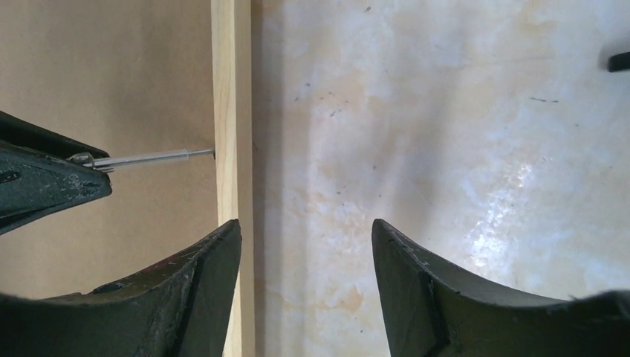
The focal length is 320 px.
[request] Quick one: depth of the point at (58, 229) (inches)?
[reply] 12.1 inches.
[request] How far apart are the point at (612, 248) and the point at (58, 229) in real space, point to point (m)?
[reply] 0.426 metres.
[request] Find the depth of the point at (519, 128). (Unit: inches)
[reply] 6.6 inches.
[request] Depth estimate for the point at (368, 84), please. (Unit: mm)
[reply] 190 millimetres.
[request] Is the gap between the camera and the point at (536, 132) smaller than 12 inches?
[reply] Yes.
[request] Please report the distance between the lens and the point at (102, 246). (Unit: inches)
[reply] 11.4 inches.
